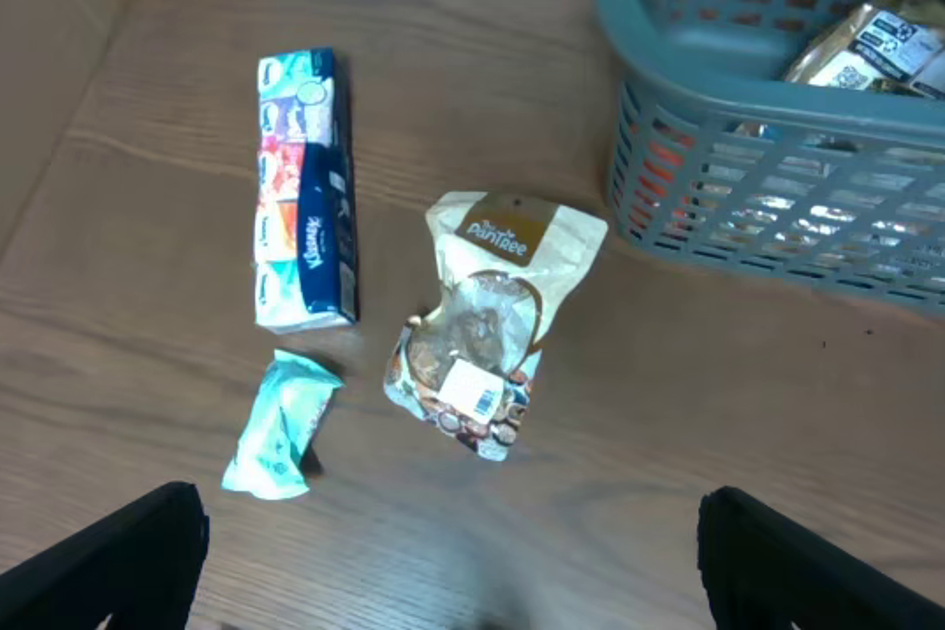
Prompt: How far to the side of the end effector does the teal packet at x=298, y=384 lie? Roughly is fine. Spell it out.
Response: twelve centimetres to the left

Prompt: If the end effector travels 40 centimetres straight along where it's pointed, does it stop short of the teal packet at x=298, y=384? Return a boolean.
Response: false

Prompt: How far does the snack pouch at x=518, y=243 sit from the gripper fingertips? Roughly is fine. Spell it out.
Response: thirty-nine centimetres

